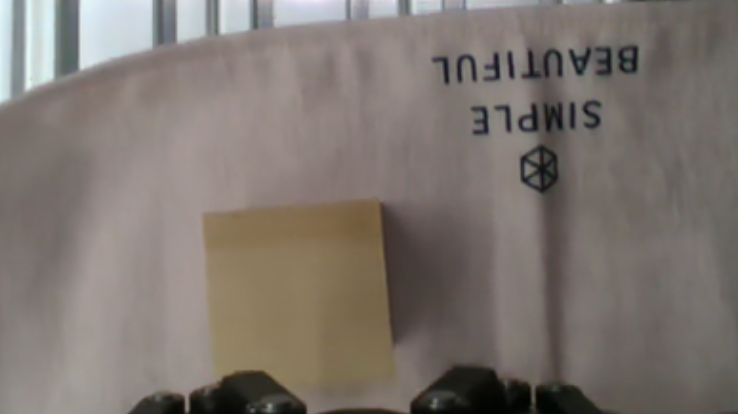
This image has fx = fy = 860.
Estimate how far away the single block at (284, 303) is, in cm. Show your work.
True size ~ 5.9 cm
Edge pixels: (209, 309), (388, 295)
Size in pixels = sqrt((388 - 209)**2 + (309 - 295)**2) = 180 px
Distance = focal length * true size / size in pixels = 860 * 5.9 / 180 = 28.2 cm
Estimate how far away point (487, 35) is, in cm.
32.1
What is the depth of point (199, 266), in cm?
33.6
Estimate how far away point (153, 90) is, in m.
0.33
